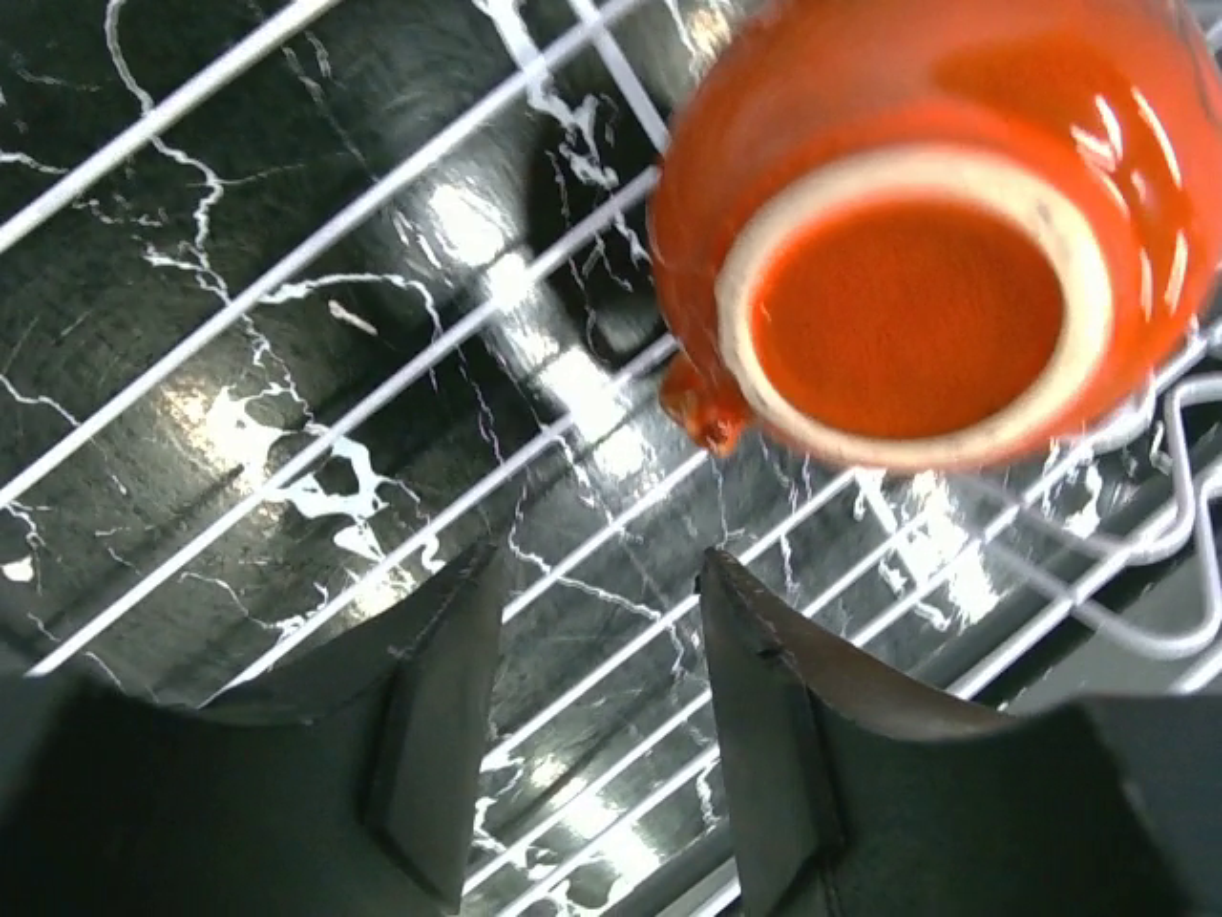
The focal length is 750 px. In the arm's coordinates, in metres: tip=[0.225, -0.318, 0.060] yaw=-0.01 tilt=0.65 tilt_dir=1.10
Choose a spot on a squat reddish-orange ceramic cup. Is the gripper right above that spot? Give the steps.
Squat reddish-orange ceramic cup: at (940, 211)
Going straight down, the gripper lands at: (546, 487)
Error right in the picture ~ 0.024 m
Error up in the picture ~ 0.065 m
Picture right, in the arm's axes = (cos(yaw), sin(yaw)) = (cos(-0.01), sin(-0.01)) = (1.000, -0.010)
Picture up, in the arm's axes = (-sin(yaw), cos(yaw)) = (0.010, 1.000)
Move = error right * picture right + error up * picture up = 0.024 * (1.000, -0.010) + 0.065 * (0.010, 1.000) = (0.025, 0.065) m
Goal = tip + move = (0.225, -0.318) + (0.025, 0.065) = (0.250, -0.253) m
Distance to move = sqrt(0.025**2 + 0.065**2) = 0.070 m
Lined up (within 0.02 m)? 0.070 >= 0.02, so no
